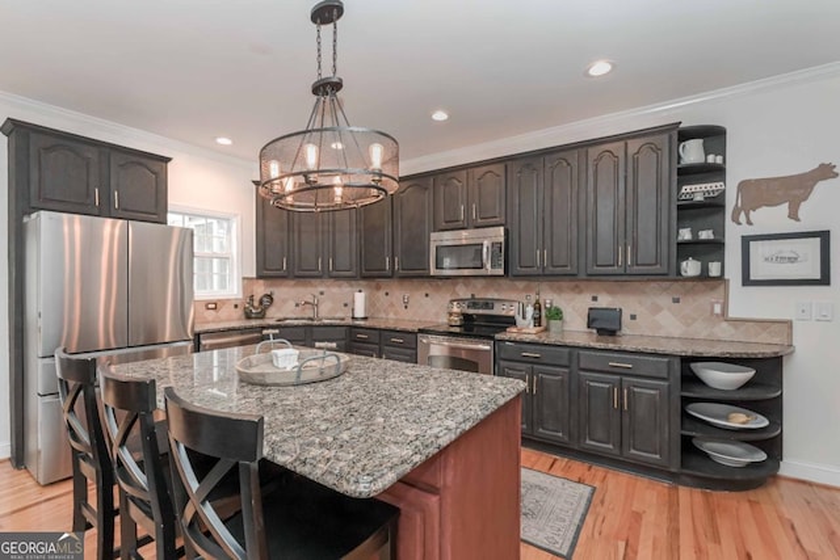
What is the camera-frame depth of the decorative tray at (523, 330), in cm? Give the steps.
Edges: (506, 330), (546, 330)
Real span across the view: about 34.6 cm
Span in pixels = 546 - 506 = 40 px
Focal length: about 400 px
Distance from the camera = focal length * real span / span in pixels = 400 * 34.6 / 40 = 346.0 cm
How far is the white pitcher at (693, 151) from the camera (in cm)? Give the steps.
Edges: (678, 151), (705, 151)
Real span across the view: about 19.4 cm
Span in pixels = 705 - 678 = 27 px
Distance from the camera = focal length * real span / span in pixels = 400 * 19.4 / 27 = 287.4 cm
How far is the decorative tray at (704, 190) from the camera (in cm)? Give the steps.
Edges: (678, 193), (725, 189)
Real span across the view: about 35.1 cm
Span in pixels = sqrt((725 - 678)^2 + (193 - 189)^2) = 47 px
Distance from the camera = focal length * real span / span in pixels = 400 * 35.1 / 47 = 298.7 cm
